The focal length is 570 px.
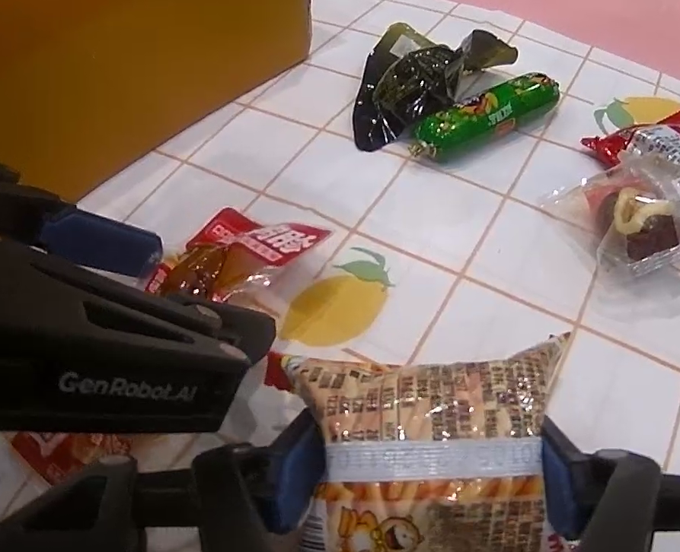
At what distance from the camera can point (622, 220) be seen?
0.198 m

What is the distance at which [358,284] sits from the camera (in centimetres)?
21.9

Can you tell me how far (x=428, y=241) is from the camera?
0.229m

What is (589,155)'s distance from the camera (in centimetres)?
25.7

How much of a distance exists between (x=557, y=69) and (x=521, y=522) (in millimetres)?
285

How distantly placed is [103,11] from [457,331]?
7.83 inches

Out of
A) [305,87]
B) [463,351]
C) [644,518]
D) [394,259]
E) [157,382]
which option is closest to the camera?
[644,518]

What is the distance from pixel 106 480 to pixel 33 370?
0.068 ft

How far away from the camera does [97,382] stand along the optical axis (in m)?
0.092

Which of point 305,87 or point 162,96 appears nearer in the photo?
point 162,96

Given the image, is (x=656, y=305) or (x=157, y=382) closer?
(x=157, y=382)

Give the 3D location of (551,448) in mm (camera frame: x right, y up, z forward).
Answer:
(41, -34, 102)

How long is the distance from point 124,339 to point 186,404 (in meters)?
0.022

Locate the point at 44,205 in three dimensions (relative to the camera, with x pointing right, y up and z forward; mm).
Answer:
(-98, 23, 169)

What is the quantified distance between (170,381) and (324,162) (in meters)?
0.177

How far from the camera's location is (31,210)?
0.544 ft

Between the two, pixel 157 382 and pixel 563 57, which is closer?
pixel 157 382

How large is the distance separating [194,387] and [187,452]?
0.081 metres

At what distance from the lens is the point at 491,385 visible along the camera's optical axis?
0.119m

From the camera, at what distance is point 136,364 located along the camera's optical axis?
0.318 feet

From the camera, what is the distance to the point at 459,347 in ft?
0.650

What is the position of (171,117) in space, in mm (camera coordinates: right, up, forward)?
(-88, 80, 277)

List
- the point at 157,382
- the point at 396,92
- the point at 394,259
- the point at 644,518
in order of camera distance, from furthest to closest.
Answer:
the point at 396,92 → the point at 394,259 → the point at 157,382 → the point at 644,518
